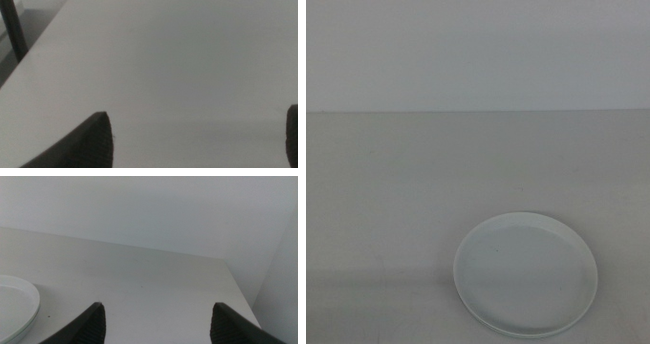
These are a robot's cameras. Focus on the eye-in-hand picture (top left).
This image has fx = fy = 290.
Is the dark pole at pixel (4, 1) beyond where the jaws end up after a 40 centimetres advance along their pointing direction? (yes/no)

No

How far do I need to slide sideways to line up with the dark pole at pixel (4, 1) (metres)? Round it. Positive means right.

-0.27

